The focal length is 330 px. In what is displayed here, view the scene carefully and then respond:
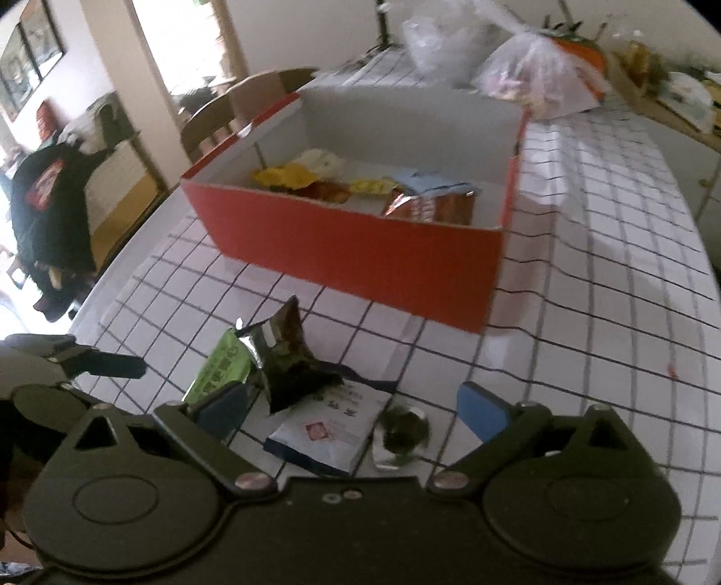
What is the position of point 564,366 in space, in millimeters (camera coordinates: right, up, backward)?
(160, -47, -216)

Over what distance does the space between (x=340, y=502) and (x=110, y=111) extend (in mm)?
2217

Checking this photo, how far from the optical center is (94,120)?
125.4cm

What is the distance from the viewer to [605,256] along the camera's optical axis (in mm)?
265

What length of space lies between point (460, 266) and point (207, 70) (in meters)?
3.833

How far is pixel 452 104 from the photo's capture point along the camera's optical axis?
298 mm

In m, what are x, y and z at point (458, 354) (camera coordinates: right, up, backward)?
(0.079, -0.036, -0.241)

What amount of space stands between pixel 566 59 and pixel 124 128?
211.2 cm

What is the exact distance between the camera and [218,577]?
32mm

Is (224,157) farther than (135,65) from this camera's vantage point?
No

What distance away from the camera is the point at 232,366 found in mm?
245

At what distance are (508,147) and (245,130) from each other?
0.925 feet

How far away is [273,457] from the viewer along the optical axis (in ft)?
0.714

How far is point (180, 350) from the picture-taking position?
0.945 feet

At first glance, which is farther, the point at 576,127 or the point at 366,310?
the point at 576,127

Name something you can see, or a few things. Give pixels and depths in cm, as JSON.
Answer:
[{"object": "green packet", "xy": [221, 365], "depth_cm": 24.7}, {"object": "small round dark snack", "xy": [403, 432], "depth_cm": 20.8}, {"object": "white packet", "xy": [329, 428], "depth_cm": 20.8}, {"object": "red box", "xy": [361, 252], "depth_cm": 22.5}, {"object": "crumpled dark packet", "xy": [289, 365], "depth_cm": 21.4}]

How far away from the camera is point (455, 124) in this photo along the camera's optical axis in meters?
0.314

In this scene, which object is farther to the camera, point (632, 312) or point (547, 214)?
point (547, 214)
